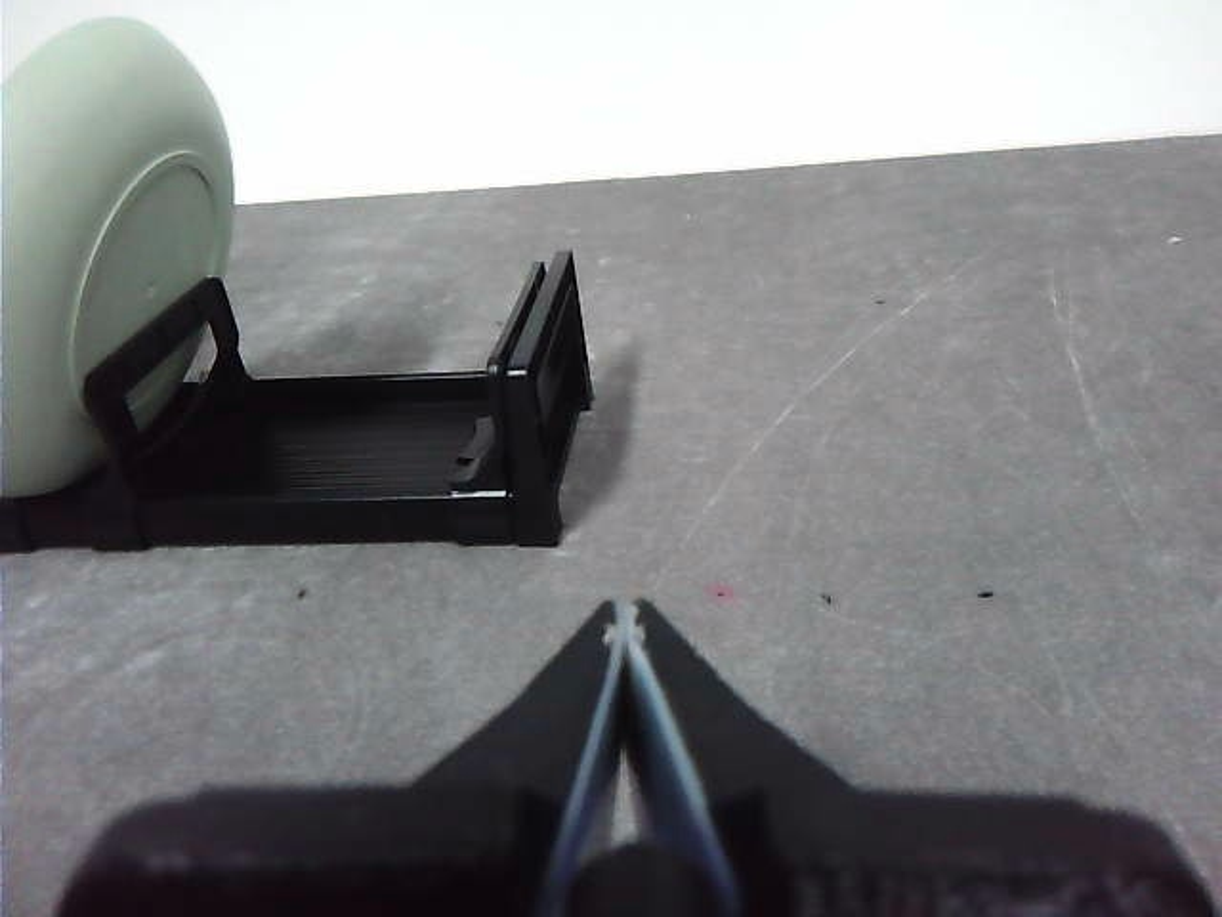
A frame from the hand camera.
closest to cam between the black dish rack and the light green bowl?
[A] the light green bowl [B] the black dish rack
A
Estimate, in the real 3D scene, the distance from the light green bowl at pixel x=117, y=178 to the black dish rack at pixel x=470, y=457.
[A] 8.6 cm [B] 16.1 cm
B
